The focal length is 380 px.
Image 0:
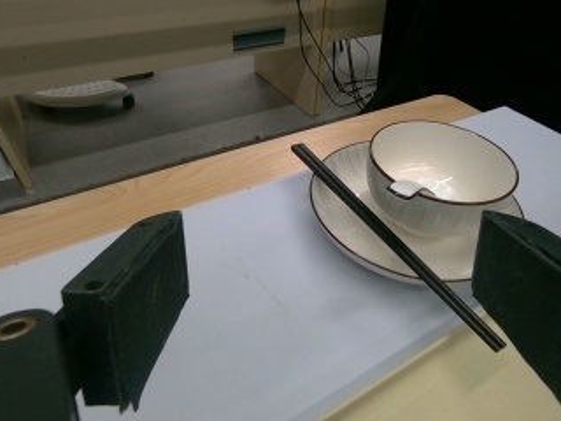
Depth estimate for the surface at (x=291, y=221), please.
33.8 cm

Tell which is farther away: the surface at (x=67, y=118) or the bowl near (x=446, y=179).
The surface at (x=67, y=118)

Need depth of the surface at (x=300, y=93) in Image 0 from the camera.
170.5 cm

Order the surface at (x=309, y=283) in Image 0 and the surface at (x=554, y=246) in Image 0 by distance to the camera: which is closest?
The surface at (x=554, y=246) in Image 0

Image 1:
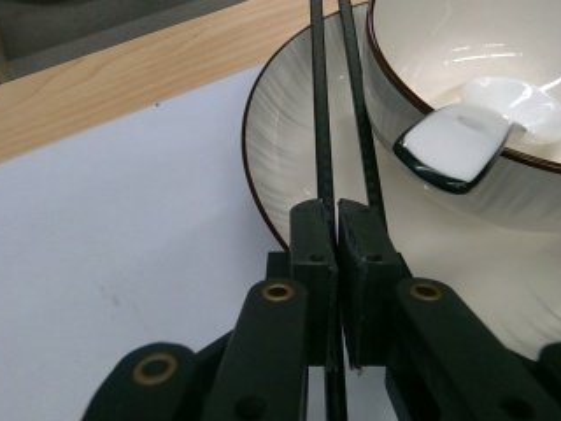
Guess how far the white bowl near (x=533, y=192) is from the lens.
9.3 cm

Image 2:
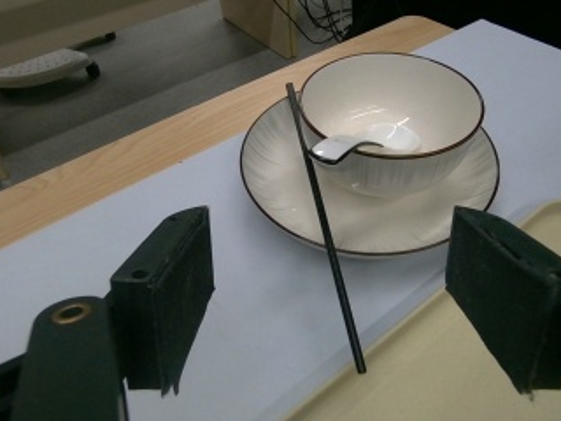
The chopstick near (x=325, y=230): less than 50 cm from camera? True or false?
True

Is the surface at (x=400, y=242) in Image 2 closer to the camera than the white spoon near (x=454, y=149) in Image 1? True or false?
False

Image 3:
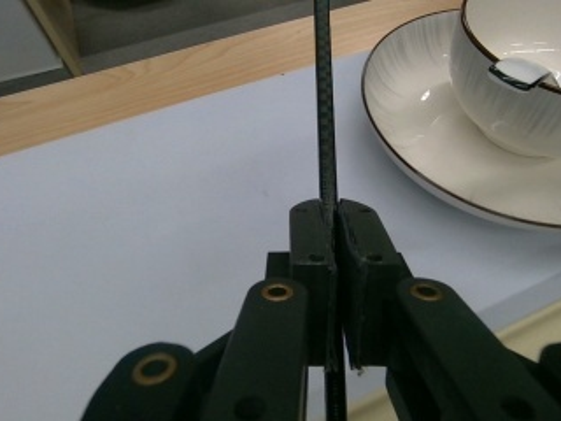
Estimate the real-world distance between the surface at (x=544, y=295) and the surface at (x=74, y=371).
22.0 cm

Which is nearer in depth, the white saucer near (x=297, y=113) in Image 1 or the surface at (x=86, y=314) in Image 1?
The surface at (x=86, y=314) in Image 1

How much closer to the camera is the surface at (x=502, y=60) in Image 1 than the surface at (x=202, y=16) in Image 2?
173.9 cm

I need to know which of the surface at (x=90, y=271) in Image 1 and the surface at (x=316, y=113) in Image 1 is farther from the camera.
The surface at (x=90, y=271) in Image 1

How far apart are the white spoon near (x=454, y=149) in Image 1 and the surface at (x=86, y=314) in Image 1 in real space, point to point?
14.2 cm

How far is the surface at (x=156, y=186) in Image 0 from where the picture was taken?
40.3 cm

